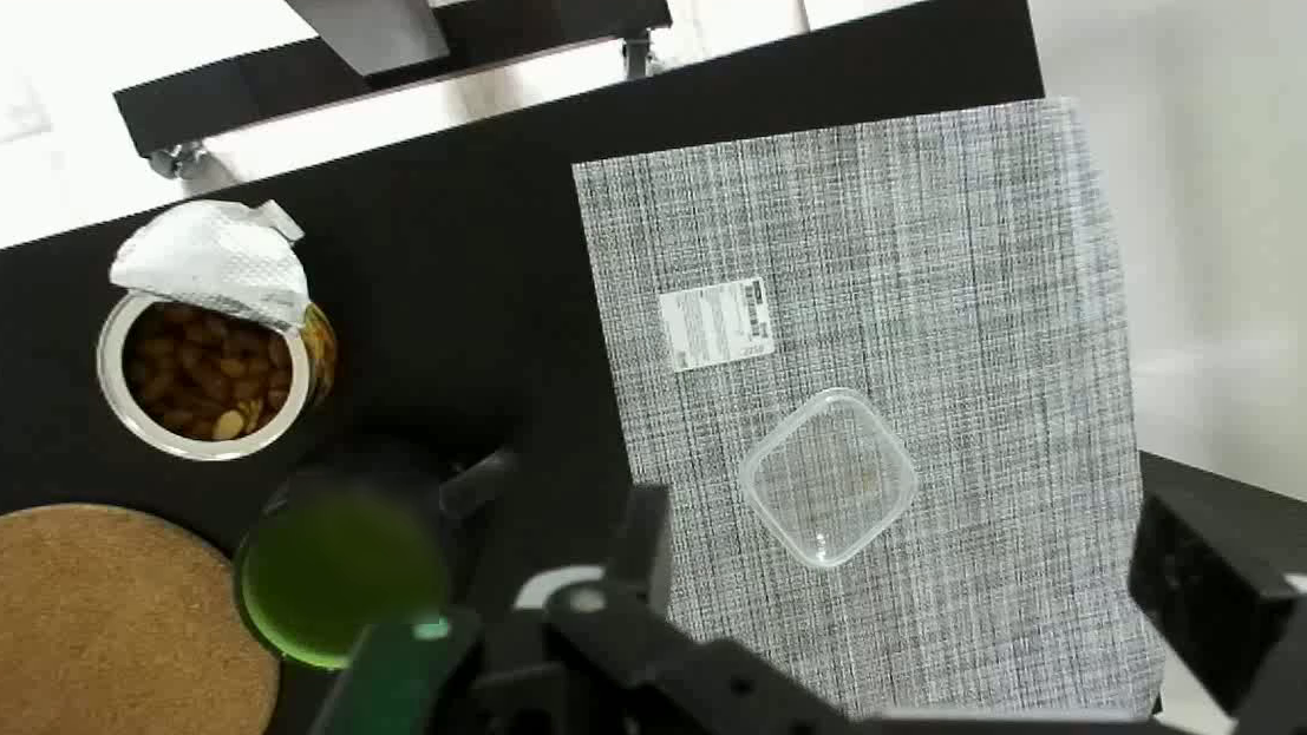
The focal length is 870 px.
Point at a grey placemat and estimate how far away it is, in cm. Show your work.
Location: (978, 296)
Edges: (631, 470), (1131, 403)
Apparent size = √((1131 - 631)² + (470 - 403)²) = 504 px
True size ≈ 33.6 cm
Distance from the camera = focal length × true size / apparent size = 870 × 33.6 / 504 = 58.0 cm
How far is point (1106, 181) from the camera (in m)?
0.587
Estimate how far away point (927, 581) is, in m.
0.573
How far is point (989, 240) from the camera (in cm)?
53.7
